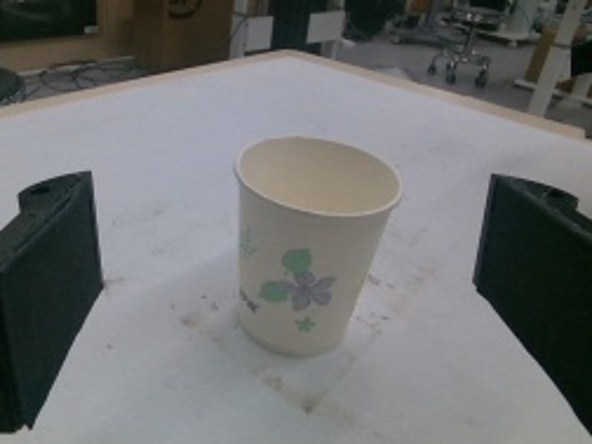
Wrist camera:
[INFO] the cup @ (320, 191) span across: 5.5 cm
[INFO] depth to the cup @ (320, 191): 23.8 cm
[INFO] the cup @ (320, 191) major axis length: 9.6 cm
